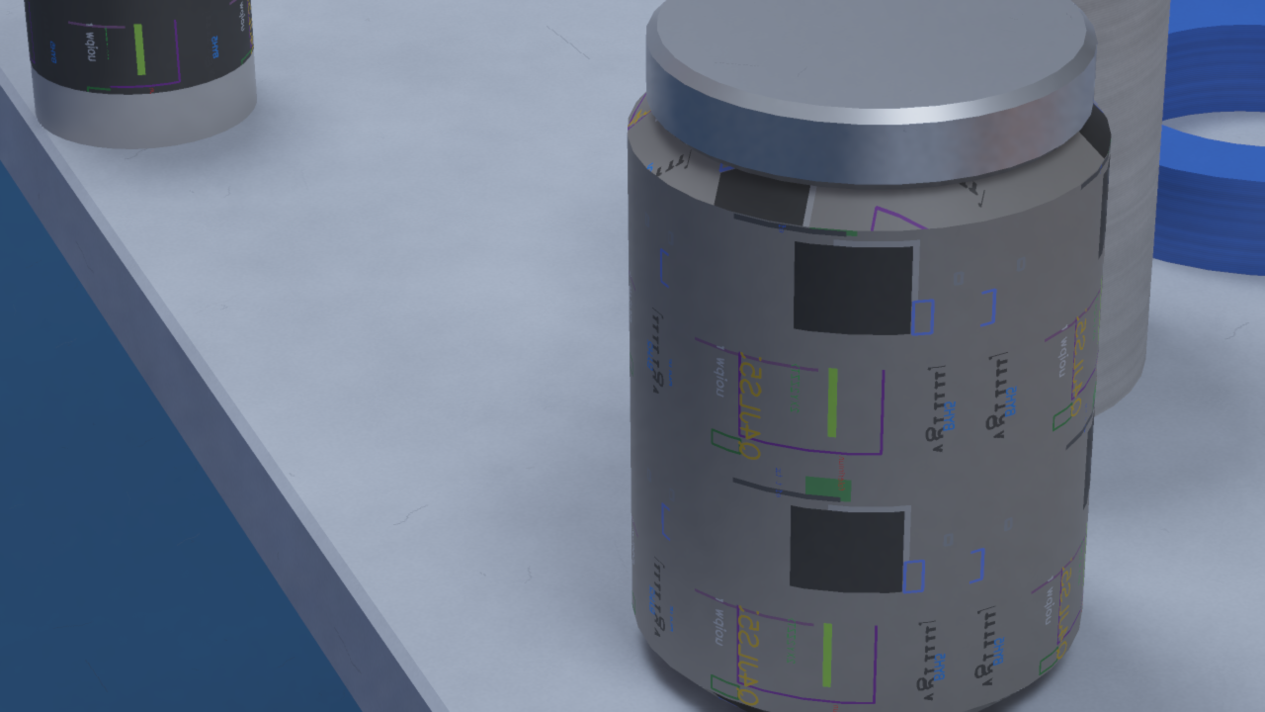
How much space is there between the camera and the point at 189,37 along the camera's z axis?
0.85 meters

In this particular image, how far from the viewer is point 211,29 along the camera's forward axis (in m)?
0.86

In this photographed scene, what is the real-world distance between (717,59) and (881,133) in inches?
1.41

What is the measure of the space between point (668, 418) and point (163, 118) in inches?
11.26

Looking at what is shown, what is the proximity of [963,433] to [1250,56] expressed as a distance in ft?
1.00

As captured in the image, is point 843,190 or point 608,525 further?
point 608,525

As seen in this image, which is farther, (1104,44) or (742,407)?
(1104,44)

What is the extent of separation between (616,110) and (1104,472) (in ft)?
0.71

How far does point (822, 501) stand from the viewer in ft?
1.96

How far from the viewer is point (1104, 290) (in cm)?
71.9

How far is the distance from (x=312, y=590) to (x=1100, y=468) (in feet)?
0.55

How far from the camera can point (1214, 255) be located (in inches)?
31.21

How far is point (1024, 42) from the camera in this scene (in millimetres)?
593

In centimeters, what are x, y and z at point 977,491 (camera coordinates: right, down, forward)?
(6.1, 2.4, 60.1)

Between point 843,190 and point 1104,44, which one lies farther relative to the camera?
point 1104,44

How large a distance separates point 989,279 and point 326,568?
0.17 meters

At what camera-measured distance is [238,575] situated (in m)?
2.45

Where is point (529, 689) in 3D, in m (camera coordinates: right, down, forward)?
(-0.019, 0.063, 0.640)

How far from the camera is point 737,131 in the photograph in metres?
0.58

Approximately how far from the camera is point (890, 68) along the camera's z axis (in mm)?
583

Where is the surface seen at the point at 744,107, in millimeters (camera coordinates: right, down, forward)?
(19, -42, 574)
